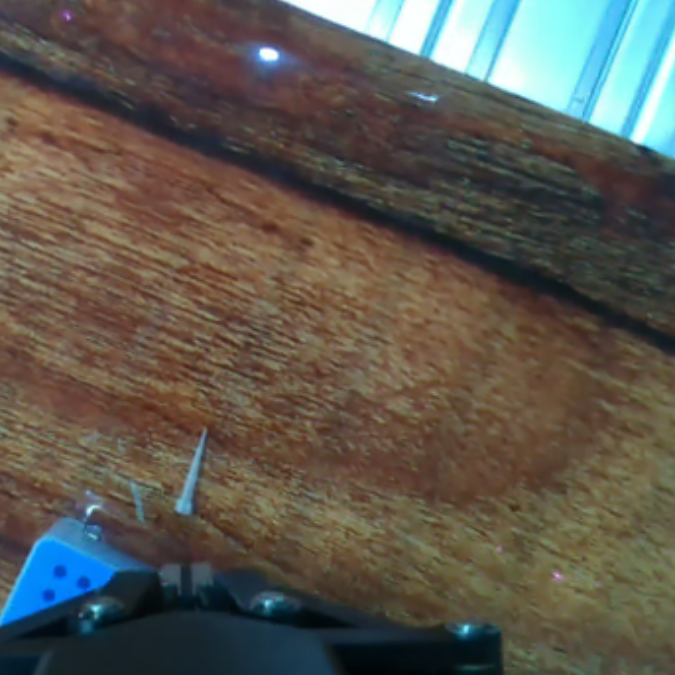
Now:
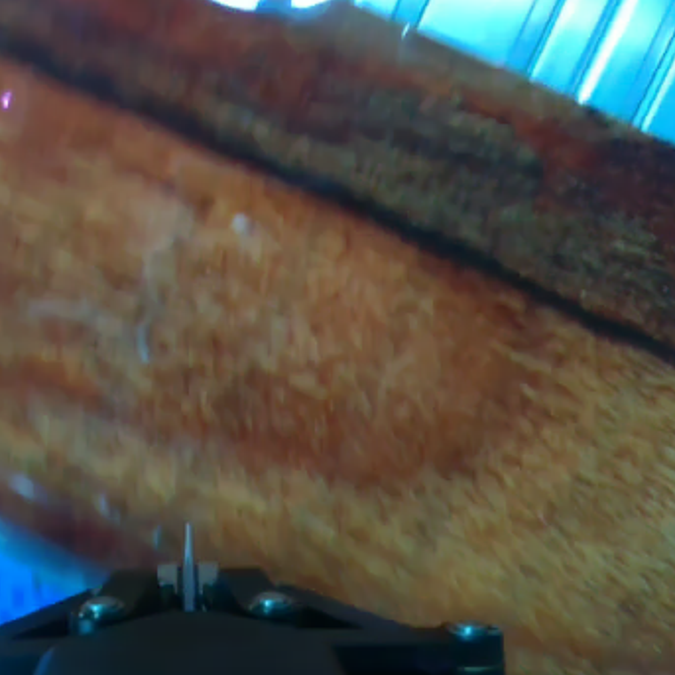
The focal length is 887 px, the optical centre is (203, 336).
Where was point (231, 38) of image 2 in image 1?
[324, 97]
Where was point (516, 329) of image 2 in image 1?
[592, 349]
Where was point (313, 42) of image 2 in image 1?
[396, 98]
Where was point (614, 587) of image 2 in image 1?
out of view
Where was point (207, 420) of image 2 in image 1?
[313, 446]
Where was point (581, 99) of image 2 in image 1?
[635, 140]
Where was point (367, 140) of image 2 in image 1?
[446, 185]
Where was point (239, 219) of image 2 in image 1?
[334, 257]
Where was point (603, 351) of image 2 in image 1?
[673, 365]
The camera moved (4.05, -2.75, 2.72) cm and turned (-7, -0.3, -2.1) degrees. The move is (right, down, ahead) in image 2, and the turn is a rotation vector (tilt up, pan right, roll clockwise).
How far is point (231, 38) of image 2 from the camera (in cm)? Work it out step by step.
In image 1: (324, 97)
Lens distortion: small
Corrected for the turn = (324, 97) rotated by (7, 0.3, 2.1) degrees = (345, -19)
Disparity in x = 345 - 231 = 114 px
Pixels from centre = 345 - 203 = 142 px
Depth = (focal length * move right - pixels from centre * move ahead) / disparity = (887 * 4.05 - 142 * 2.72) / 114 = (3592.35 - 386.24) / 114 = 3206.11 / 114 = 28.1 cm
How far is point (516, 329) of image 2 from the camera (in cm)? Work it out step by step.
In image 1: (592, 349)
Lens distortion: small
Corrected for the turn = (592, 349) rotated by (7, 0.3, 2.1) degrees = (601, 255)
Disparity in x = 601 - 516 = 85 px
Pixels from centre = 601 - 203 = 398 px
Depth = (focal length * move right - pixels from centre * move ahead) / disparity = (887 * 4.05 - 398 * 2.72) / 85 = (3592.35 - 1082.56) / 85 = 2509.79 / 85 = 29.5 cm
